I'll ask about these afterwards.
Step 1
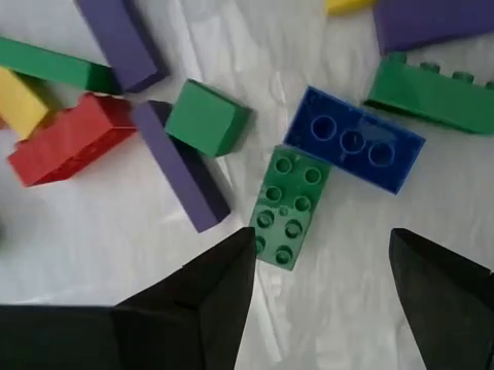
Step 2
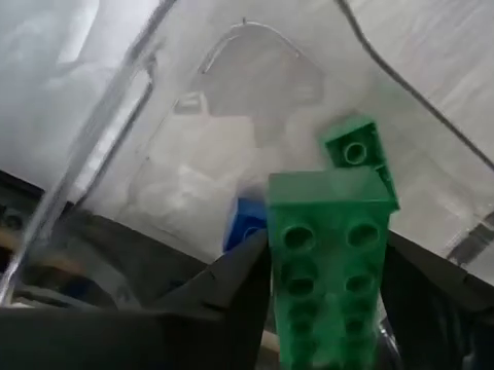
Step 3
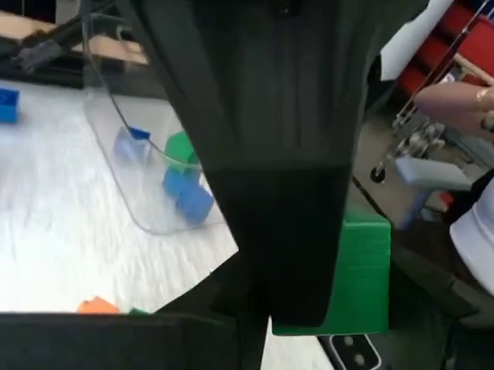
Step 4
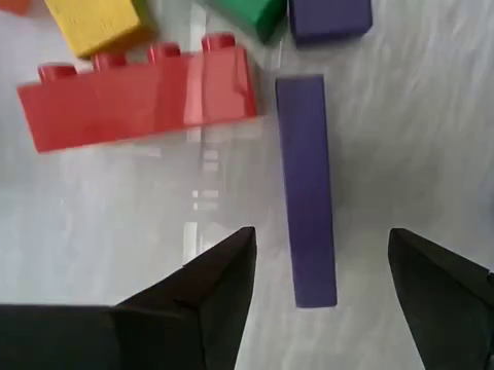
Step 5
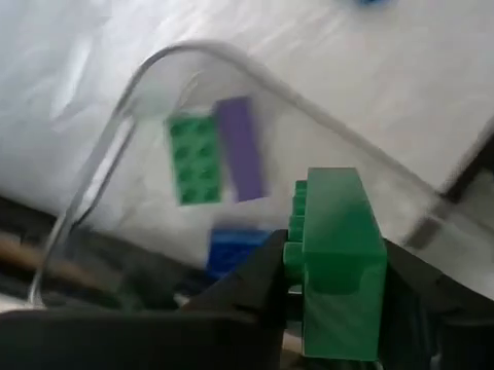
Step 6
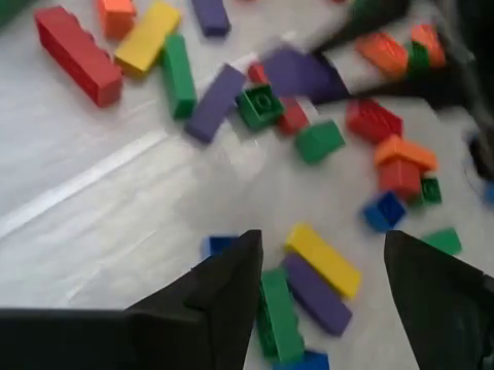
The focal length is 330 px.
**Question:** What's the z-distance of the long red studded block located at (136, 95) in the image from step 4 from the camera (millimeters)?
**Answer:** 94

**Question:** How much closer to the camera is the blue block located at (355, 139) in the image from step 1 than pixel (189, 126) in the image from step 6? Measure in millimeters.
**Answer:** 112

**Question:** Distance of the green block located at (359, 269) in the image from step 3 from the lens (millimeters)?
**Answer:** 79

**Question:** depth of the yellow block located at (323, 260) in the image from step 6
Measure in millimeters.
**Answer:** 283

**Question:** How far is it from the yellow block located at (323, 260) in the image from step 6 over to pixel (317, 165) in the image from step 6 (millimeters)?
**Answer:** 98

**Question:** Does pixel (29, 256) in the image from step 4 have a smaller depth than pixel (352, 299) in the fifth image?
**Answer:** no

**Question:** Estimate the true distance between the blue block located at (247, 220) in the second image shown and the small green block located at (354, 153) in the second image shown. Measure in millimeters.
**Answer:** 78

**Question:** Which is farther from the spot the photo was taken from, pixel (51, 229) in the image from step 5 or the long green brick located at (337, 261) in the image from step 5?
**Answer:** pixel (51, 229) in the image from step 5

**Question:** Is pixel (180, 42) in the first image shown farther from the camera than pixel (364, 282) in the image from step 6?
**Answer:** no

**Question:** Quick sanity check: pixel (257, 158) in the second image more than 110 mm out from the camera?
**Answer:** yes

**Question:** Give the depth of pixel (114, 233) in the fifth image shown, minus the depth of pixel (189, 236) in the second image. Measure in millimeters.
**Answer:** 38

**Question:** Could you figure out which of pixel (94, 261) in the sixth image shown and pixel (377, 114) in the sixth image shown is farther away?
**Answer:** pixel (377, 114) in the sixth image shown

